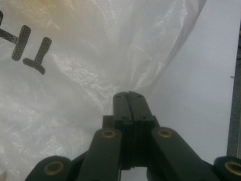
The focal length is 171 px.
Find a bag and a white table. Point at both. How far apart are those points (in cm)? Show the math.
Bag: at (63, 59), depth ≈ 17.3 cm
White table: at (205, 78), depth ≈ 17.1 cm
Offset across the image ≈ 14.4 cm
Depth offset = 17.3 − 17.1 = 0.2 cm
Total distance = √(offset across the image² + depth offset²) = √(14.4² + 0.2²) = 14.4 cm
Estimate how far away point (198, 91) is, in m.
0.17
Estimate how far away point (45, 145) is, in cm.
14.3
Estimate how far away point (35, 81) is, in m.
0.17
